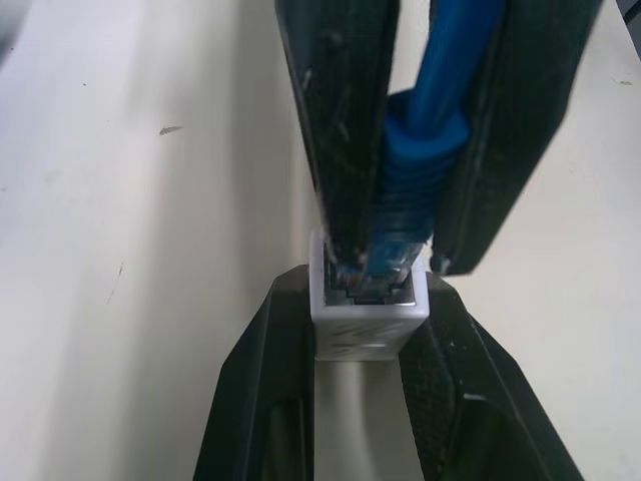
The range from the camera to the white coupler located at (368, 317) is 7 cm.
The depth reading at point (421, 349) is 7 cm.
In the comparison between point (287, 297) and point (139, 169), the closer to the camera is point (287, 297).
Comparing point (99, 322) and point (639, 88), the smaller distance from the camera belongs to point (99, 322).
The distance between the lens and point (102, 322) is 11 cm.
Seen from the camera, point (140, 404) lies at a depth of 10 cm.
